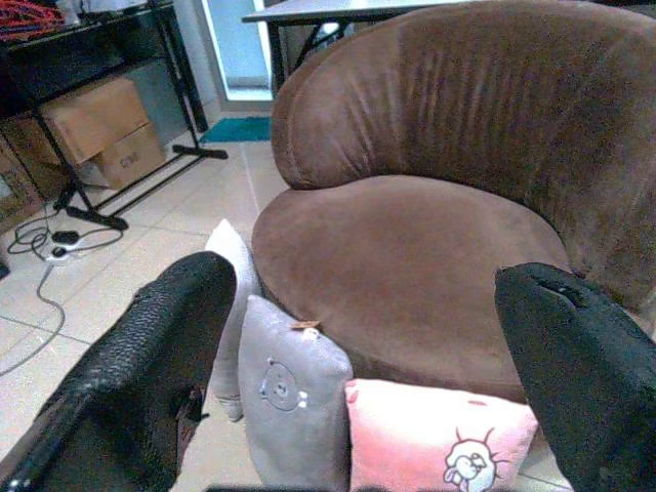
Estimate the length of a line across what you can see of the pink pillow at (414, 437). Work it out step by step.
Real size ≈ 25.2 cm
Endpoints: (350, 434), (531, 443)
Size in the image = sqrt((531 - 350)^2 + (443 - 434)^2) = 181 px
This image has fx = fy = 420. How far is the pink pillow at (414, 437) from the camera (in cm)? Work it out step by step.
Depth = focal length * real size / size in the image = 420 * 25.2 / 181 = 58.5 cm
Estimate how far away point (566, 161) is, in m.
0.755
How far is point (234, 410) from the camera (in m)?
0.976
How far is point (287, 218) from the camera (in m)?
0.915
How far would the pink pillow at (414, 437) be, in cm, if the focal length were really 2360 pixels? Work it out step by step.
Depth = focal length * real size / size in the image = 2360 * 25.2 / 181 = 328.6 cm
